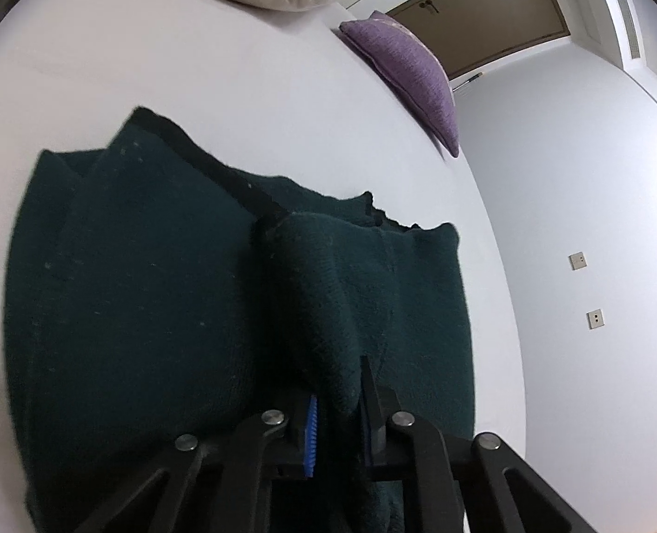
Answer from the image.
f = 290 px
In this photo, of point (231, 294) and point (308, 130), the more distant one is point (308, 130).
Of point (149, 202) and point (507, 433), the shallower in depth is point (149, 202).
A straight line from point (507, 433) to point (149, 202) would be 633 mm long.
Measured from the camera, the closer of point (559, 424) and point (512, 94) is point (559, 424).
Point (520, 287) has a depth from the camera of 1229 mm.
Straight-line distance, point (559, 424) to point (520, 287): 739 mm.
